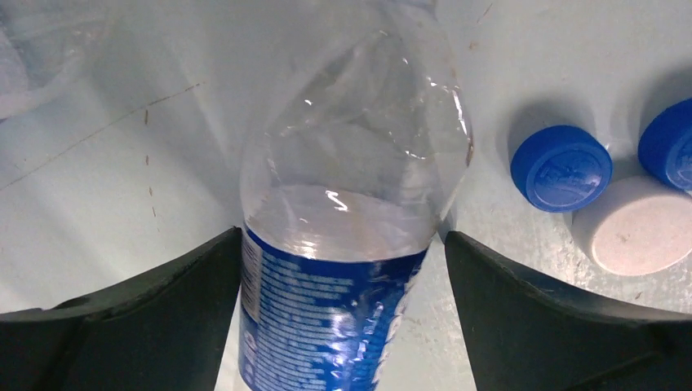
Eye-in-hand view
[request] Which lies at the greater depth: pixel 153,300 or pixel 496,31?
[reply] Pixel 496,31
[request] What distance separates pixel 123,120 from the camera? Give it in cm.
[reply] About 13.8 cm
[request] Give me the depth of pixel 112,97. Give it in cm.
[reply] About 13.4 cm
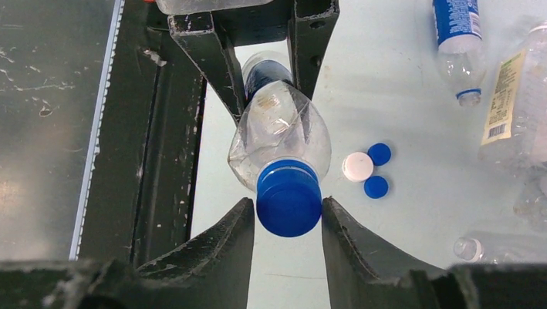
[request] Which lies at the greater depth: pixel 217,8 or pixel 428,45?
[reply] Pixel 428,45
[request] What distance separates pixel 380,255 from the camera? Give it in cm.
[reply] About 8.0 cm
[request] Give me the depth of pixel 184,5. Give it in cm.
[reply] About 11.2 cm
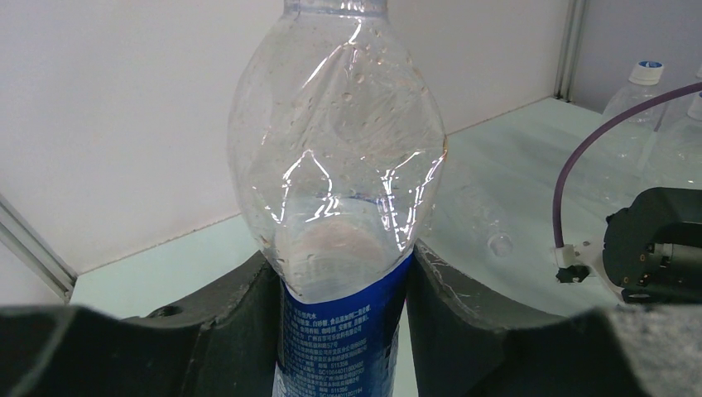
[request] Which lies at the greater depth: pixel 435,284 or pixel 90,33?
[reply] Pixel 90,33
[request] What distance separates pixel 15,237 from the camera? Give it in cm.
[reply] About 57.2 cm
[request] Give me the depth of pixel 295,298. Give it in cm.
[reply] About 9.1 cm
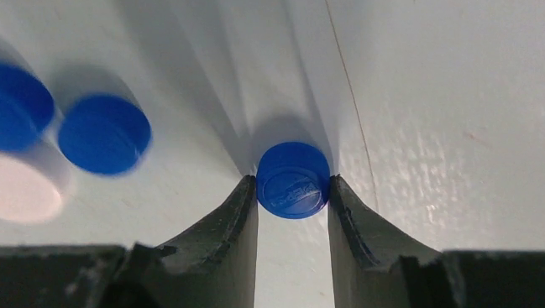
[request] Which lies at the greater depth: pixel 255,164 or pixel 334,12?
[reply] Pixel 255,164
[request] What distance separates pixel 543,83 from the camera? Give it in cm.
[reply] About 12.1 cm
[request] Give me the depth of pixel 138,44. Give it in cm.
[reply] About 12.1 cm
